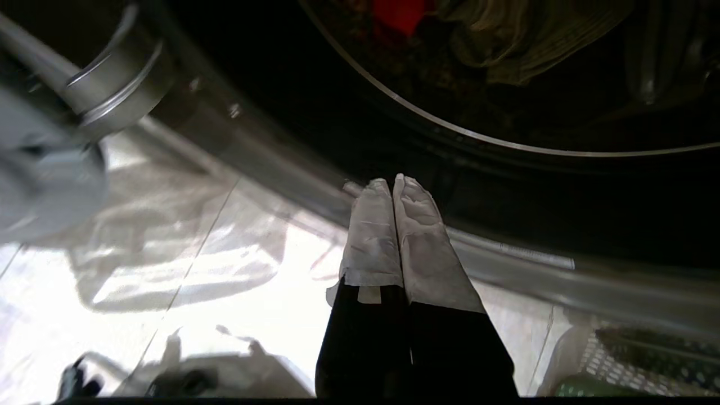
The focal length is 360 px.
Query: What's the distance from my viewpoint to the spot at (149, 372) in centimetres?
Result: 67.4
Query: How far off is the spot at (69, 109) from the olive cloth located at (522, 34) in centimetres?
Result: 42.7
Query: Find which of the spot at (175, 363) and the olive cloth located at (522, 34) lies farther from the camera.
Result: spot at (175, 363)
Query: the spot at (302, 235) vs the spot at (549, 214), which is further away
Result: spot at (302, 235)
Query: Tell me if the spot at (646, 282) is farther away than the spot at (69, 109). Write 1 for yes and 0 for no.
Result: 1
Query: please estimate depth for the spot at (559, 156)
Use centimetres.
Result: 34.5
